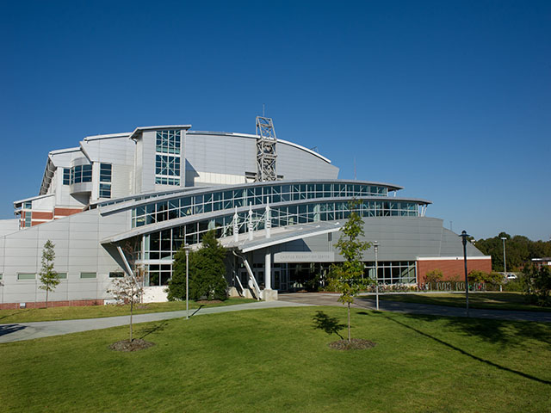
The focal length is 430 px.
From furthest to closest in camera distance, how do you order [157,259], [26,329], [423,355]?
[157,259]
[26,329]
[423,355]

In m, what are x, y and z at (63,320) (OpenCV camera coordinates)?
(-10.98, 5.90, 22.19)

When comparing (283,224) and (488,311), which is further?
(283,224)

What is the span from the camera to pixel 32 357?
13930mm

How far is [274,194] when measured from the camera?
47.4m

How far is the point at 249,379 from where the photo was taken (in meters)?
11.4

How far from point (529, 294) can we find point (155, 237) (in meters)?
25.6

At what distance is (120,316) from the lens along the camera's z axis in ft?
76.7

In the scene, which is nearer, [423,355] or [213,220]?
[423,355]

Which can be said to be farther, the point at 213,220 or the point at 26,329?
the point at 213,220

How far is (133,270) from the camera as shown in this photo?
32.8 metres

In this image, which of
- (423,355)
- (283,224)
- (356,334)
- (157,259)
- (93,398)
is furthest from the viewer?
(283,224)

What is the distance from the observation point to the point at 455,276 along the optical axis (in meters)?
43.6

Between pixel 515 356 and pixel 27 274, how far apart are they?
32.5 metres

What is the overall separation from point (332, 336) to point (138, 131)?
37937 millimetres

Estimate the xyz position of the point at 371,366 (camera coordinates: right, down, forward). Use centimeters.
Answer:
(262, 438, 1171)

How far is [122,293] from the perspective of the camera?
53.4 ft

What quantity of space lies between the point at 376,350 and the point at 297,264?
2874 centimetres

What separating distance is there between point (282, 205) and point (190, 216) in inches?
405

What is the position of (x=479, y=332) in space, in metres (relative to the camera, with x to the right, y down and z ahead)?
(6.95, 4.30, 14.63)

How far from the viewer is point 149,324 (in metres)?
19.5

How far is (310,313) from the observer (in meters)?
21.0

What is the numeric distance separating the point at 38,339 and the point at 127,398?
27.6 ft
